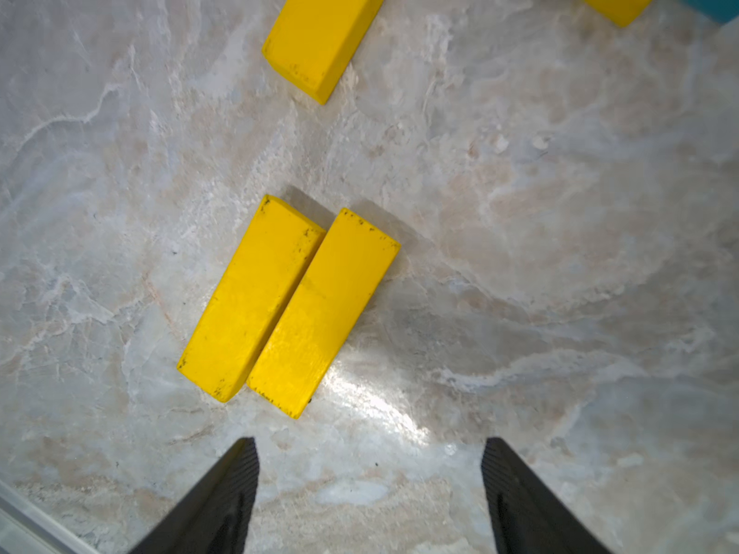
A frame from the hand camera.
(1) Tell me how far into the scene the spot at column 609, row 532 sits, measured from the camera. (in cm) Roughly is fine.
Solution: 14 centimeters.
(2) What's the range from the camera to the spot at column 73, row 99 in cm? Roughly is fine.
Solution: 16 centimeters.
(3) How far does the spot at column 378, row 417 sit from the spot at column 609, row 532 in cm? Roughly is fine.
Solution: 12 centimeters.
(4) So how far is the spot at column 178, row 154 from the spot at column 269, row 167 in cm? Roughly is fine.
Solution: 5 centimeters.
